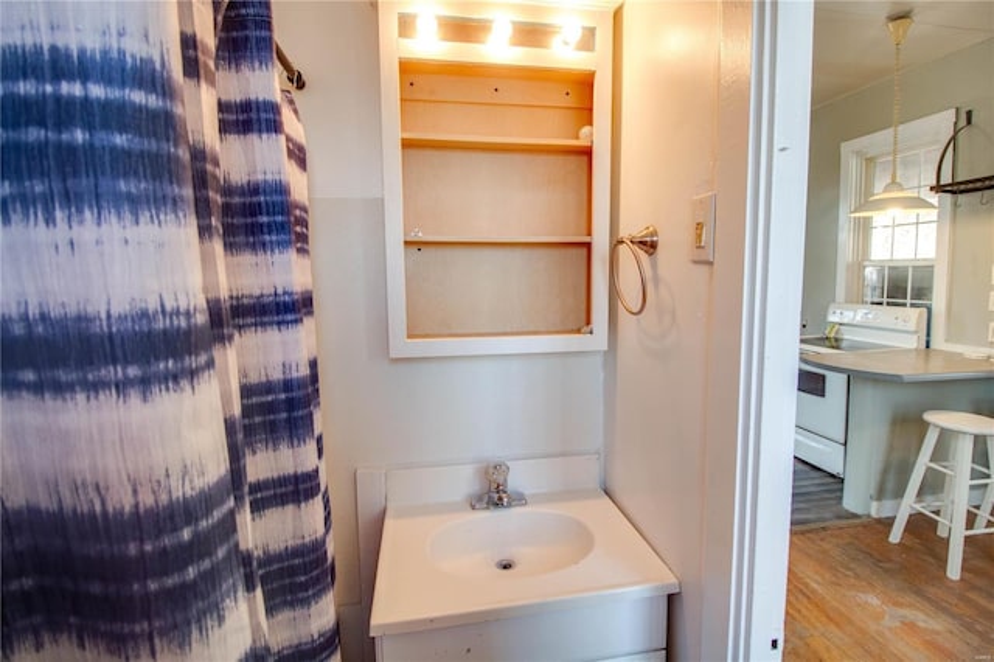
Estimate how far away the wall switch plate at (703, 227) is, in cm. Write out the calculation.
Opposite edges: (704, 193), (702, 263)
Real span: about 12.9 cm
Apparent span = sqrt((704 - 702)^2 + (263 - 193)^2) = 70 px
Focal length: about 460 px
Distance = focal length * real span / apparent span = 460 * 12.9 / 70 = 84.8 cm
